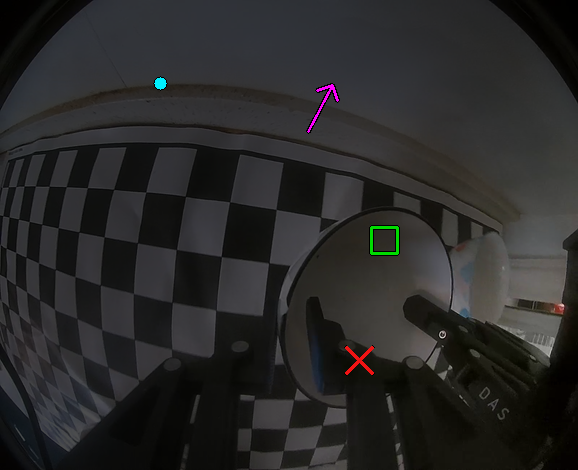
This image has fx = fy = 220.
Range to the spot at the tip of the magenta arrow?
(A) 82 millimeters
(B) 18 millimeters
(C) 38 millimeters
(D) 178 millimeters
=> (D) 178 millimeters
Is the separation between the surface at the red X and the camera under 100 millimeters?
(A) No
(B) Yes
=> (B) Yes
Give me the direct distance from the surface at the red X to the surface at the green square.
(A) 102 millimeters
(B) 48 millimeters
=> (A) 102 millimeters
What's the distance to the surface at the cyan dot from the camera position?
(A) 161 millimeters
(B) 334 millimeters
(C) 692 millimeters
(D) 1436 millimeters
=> (A) 161 millimeters
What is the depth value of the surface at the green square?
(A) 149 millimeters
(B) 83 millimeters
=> (A) 149 millimeters
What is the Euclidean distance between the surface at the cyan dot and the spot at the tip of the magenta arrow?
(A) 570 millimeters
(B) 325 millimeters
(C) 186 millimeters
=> (C) 186 millimeters
